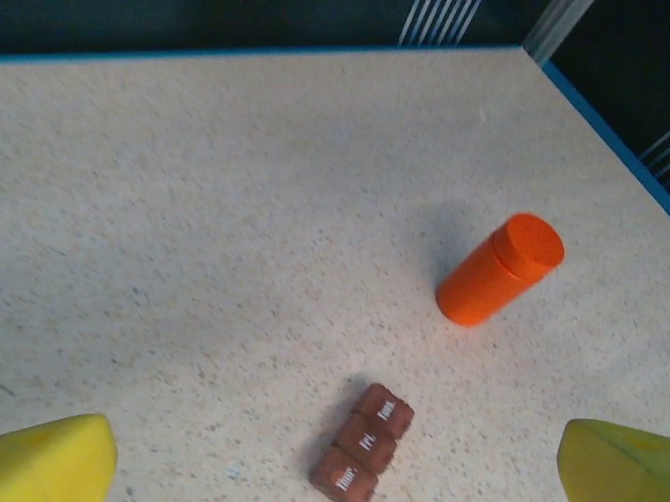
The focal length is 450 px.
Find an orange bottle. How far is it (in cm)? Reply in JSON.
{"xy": [520, 253], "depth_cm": 32.8}
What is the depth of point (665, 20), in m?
0.608
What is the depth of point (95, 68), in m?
0.447
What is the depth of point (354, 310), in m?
0.390
